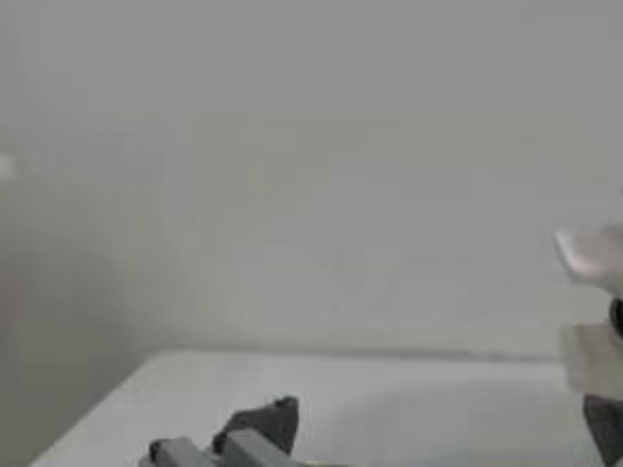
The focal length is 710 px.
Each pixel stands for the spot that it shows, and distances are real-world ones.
What distance is there between pixel x=297, y=284 and pixel x=154, y=323?
about 16.2cm
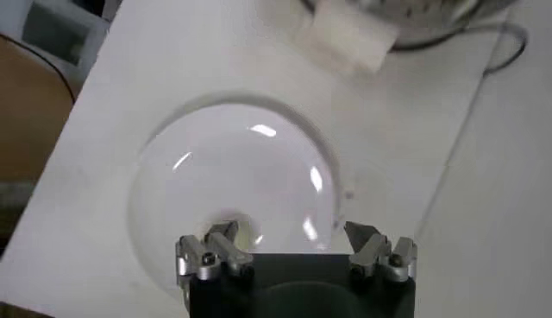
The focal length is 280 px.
What distance is there between pixel x=35, y=168 and pixel x=500, y=199?
about 128.9cm
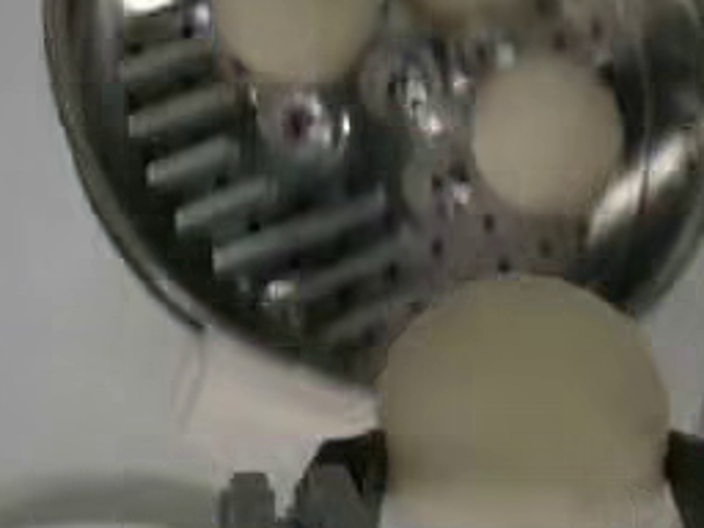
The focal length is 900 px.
What distance is there between pixel x=210, y=471 and pixel x=361, y=147?
about 22.5cm
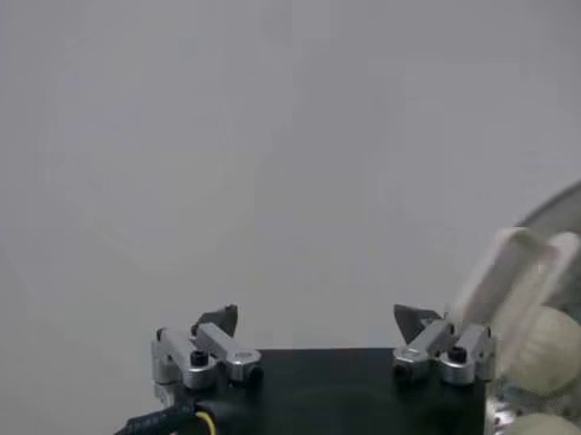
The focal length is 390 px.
What distance is there between pixel x=33, y=163 and pixel x=434, y=136?
about 59.5cm
